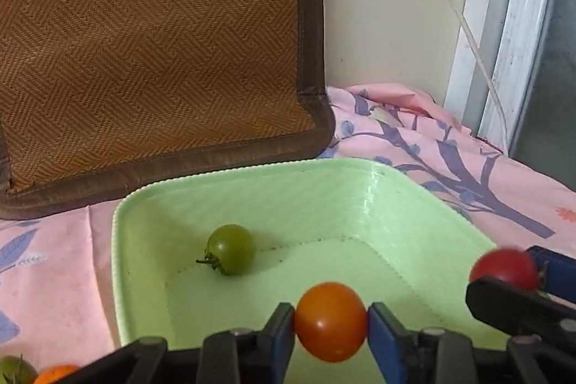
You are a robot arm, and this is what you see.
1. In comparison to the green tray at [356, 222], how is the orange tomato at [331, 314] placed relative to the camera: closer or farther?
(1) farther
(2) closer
2
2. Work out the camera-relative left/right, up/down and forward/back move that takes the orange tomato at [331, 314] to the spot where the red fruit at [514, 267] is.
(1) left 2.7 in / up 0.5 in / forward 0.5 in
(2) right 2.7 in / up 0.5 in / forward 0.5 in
2
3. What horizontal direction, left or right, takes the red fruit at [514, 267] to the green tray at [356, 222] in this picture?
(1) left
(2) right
1
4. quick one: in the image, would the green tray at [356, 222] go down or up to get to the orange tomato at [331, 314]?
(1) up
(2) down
2
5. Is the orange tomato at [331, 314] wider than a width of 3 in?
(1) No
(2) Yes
1
